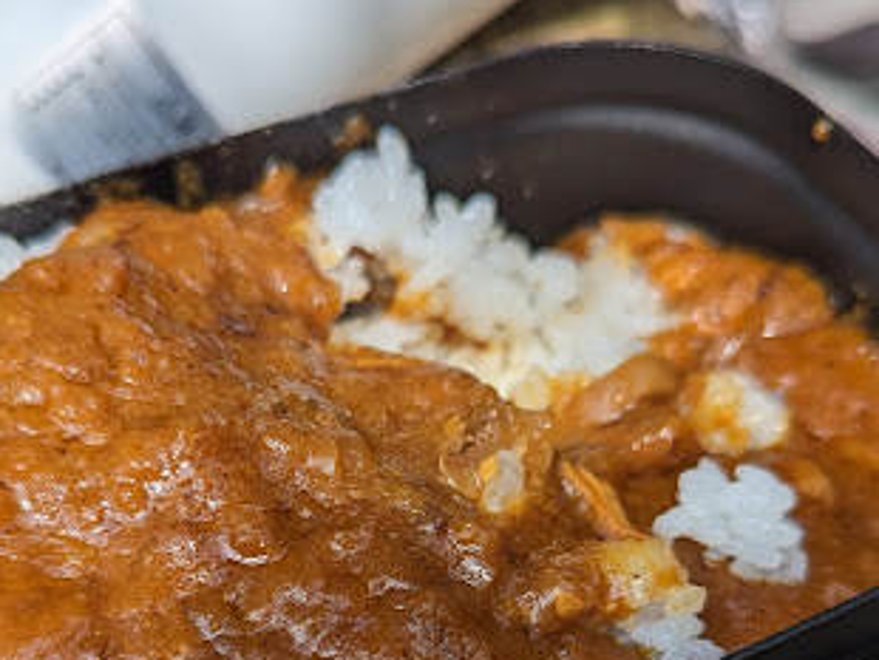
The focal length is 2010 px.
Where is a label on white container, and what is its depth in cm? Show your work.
Pixel: (109, 100)
Edge pixels: (15, 120), (188, 86)
Span in the image = sqrt((188 - 15)^2 + (120 - 86)^2) = 176 px
Actual span ≈ 2.3 cm
Distance from the camera = focal length * actual span / span in the image = 2010 * 2.3 / 176 = 26.3 cm
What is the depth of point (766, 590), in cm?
19.8
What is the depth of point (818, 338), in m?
0.223
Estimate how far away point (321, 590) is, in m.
0.181
